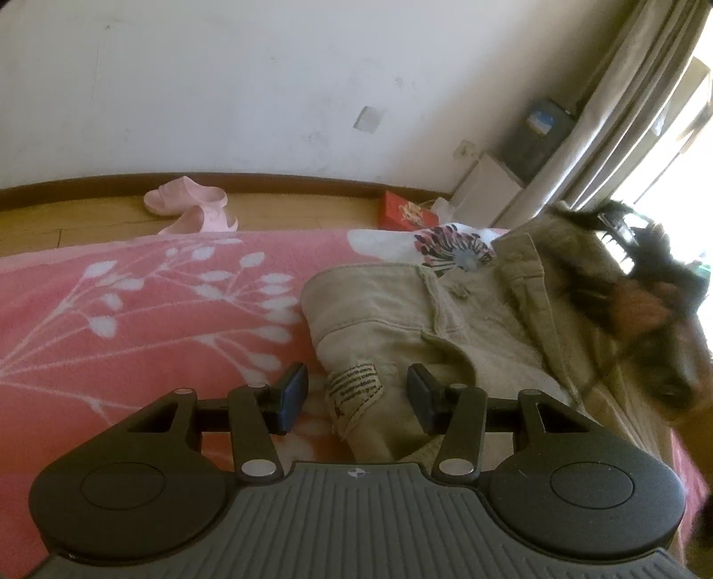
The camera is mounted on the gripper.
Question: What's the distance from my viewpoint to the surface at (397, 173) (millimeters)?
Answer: Its depth is about 1218 millimetres.

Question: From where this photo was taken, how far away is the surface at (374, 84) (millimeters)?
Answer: 848 millimetres, roughly.

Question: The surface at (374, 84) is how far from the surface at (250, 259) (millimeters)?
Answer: Roughly 872 millimetres.

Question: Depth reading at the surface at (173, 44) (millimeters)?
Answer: Depth: 505 millimetres.

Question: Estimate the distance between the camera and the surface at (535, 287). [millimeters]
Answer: Maybe 265 millimetres.

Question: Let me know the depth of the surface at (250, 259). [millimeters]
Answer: 212 millimetres, roughly.

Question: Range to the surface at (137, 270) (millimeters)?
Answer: It's 169 millimetres away.

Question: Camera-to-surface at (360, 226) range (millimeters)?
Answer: Estimated at 1125 millimetres.

